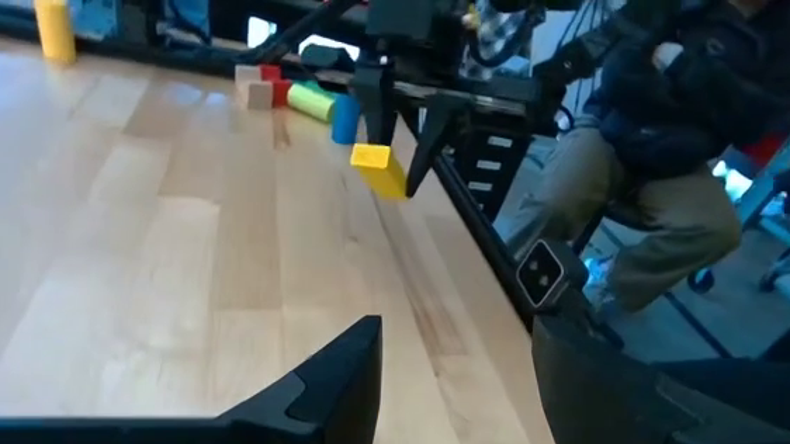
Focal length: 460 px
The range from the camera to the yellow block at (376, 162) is 301 millimeters.
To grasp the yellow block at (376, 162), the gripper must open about 26 millimeters.
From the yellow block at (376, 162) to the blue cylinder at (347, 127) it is 244 millimeters.
